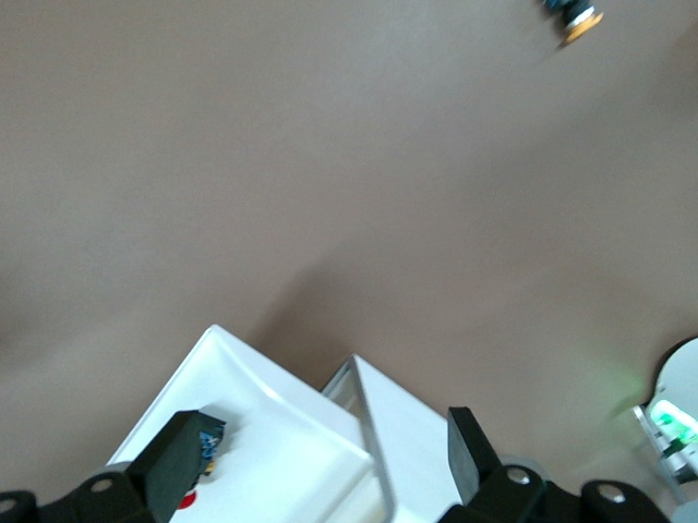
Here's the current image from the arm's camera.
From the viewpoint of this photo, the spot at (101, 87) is 46cm away.
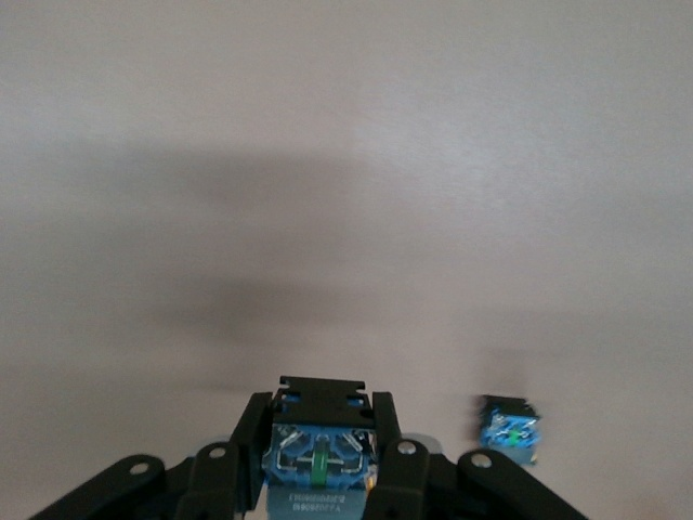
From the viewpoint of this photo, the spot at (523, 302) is 29cm away.
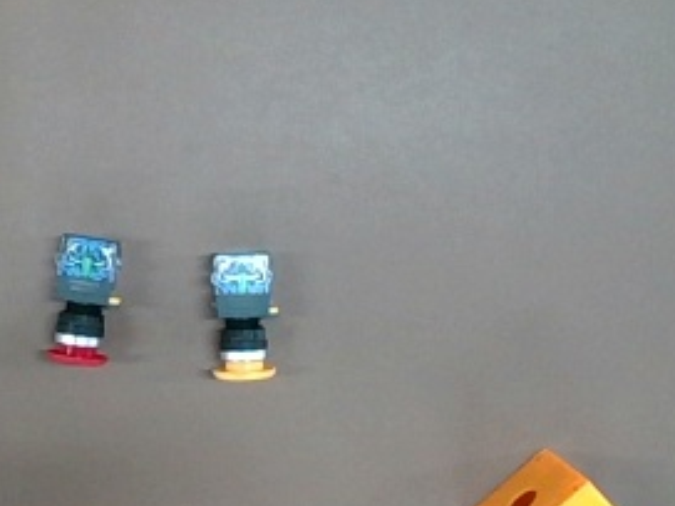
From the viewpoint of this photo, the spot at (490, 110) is 61cm away.
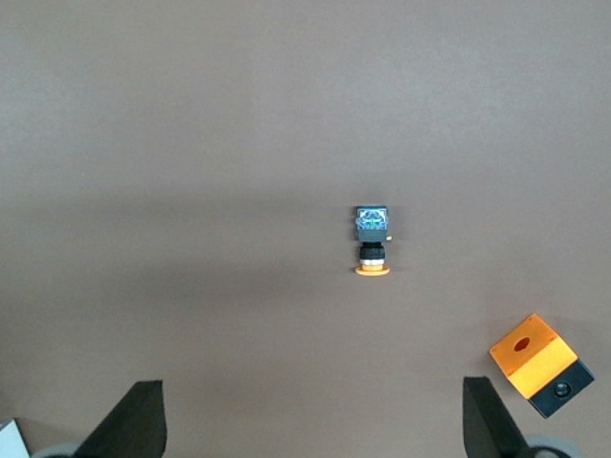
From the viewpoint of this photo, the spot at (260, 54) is 56cm away.
